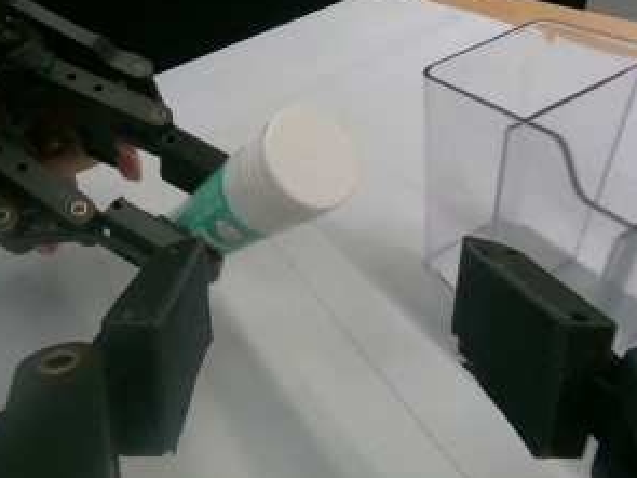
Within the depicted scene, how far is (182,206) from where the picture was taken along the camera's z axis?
0.154 meters

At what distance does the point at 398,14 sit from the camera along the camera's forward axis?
488 millimetres

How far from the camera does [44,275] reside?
275 millimetres

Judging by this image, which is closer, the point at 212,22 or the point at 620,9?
the point at 212,22

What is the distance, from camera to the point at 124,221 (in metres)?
0.143

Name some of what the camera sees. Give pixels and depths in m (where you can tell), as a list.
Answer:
- white cap (299, 165): 0.120 m
- clear box (577, 150)

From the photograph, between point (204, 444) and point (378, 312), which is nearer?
point (204, 444)

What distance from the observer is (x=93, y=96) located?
158mm

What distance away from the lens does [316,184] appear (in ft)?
0.396

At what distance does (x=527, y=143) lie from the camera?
141 mm

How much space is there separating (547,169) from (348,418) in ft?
0.381

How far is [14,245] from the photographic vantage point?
14.3 cm

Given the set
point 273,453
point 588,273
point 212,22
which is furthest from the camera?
point 212,22

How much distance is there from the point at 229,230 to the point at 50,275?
194 mm

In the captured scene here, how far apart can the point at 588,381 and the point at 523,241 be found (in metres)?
0.098

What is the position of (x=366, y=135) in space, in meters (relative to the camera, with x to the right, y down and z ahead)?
(0.033, -0.073, 0.337)

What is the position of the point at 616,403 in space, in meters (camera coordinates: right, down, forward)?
(0.042, 0.023, 0.068)

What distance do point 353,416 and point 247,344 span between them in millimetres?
61
